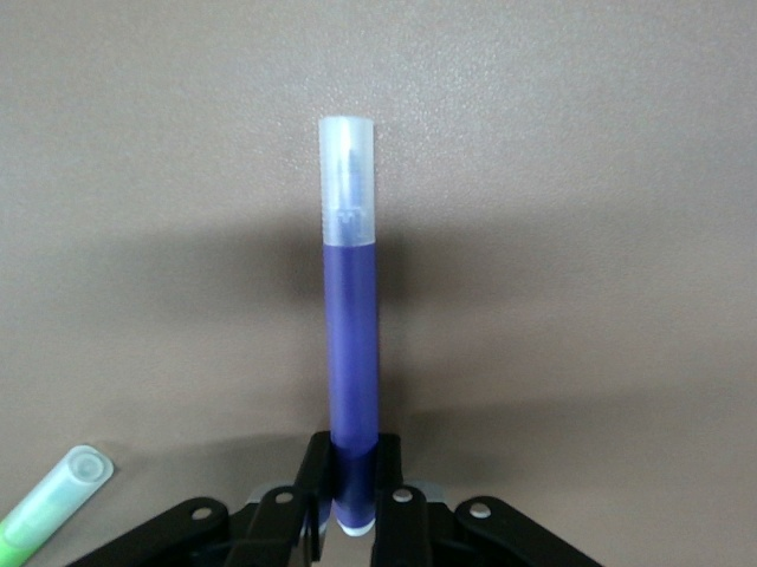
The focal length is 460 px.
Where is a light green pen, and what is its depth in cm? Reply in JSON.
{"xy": [47, 509], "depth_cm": 15.1}
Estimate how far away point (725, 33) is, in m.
0.125
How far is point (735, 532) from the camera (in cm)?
16.1
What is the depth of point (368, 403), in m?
0.137
